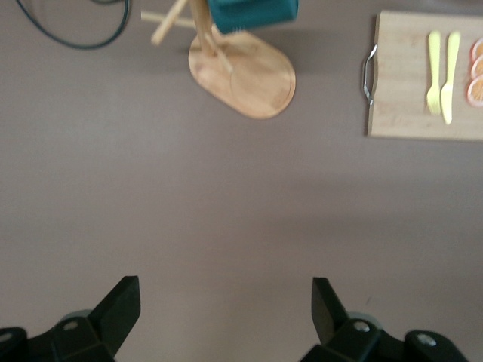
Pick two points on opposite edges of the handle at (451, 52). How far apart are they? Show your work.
Real size ≈ 9.8 cm
Edges: (447, 83), (455, 32)
Size in the image = sqrt((455 - 447)^2 + (83 - 32)^2) = 52 px
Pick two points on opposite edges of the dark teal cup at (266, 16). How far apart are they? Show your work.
Real size ≈ 10.5 cm
Edges: (212, 16), (296, 16)
Size in the image = 296 - 212 = 84 px
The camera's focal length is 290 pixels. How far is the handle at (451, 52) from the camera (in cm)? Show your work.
Depth = focal length * real size / size in the image = 290 * 9.8 / 52 = 54.7 cm
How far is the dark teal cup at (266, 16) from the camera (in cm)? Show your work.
Depth = focal length * real size / size in the image = 290 * 10.5 / 84 = 36.2 cm
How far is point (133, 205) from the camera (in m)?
0.594
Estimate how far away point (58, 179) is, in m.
0.580
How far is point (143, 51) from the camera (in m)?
0.564
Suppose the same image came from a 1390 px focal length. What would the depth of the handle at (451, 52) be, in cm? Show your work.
Depth = focal length * real size / size in the image = 1390 * 9.8 / 52 = 262.0 cm
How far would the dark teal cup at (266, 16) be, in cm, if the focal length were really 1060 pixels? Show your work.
Depth = focal length * real size / size in the image = 1060 * 10.5 / 84 = 132.5 cm
